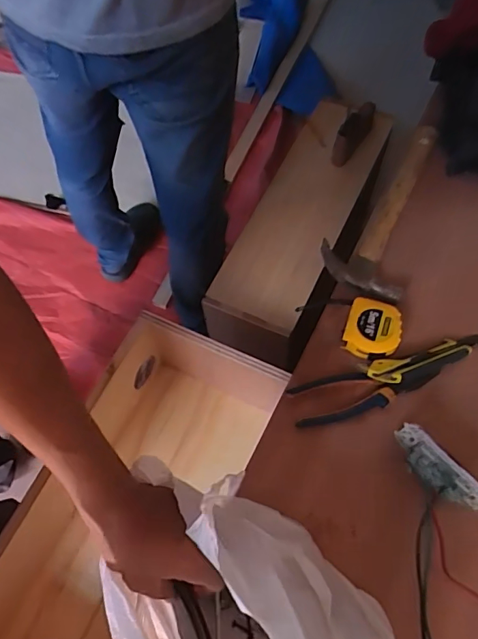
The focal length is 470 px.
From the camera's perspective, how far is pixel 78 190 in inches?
41.95

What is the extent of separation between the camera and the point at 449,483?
484mm

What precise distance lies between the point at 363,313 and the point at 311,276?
1.193 ft

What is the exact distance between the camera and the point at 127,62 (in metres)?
0.660

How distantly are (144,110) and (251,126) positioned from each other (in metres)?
0.955

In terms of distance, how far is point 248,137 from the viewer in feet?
5.277

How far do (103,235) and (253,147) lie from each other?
655mm

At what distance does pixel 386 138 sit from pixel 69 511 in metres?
0.970

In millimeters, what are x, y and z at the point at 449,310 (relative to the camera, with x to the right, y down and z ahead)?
(280, -11, 637)

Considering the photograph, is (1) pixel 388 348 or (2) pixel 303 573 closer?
(2) pixel 303 573

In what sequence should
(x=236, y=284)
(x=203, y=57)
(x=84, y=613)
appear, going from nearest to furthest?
(x=203, y=57) < (x=84, y=613) < (x=236, y=284)

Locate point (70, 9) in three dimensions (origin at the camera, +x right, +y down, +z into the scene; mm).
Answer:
(-209, -383, 606)

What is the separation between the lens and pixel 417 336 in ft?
1.978

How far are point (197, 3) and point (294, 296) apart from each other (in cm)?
48.8

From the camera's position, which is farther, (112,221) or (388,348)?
(112,221)

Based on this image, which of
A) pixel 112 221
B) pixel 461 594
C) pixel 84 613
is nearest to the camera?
pixel 461 594

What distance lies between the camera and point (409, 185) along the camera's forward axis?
0.707 metres

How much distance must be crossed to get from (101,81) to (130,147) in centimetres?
65.9

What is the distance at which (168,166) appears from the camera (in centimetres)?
84.4

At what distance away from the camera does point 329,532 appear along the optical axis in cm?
50.3

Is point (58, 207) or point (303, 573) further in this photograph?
point (58, 207)

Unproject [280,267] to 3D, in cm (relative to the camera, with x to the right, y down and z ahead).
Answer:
(8.5, -10.5, 98.2)

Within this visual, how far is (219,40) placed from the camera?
682mm
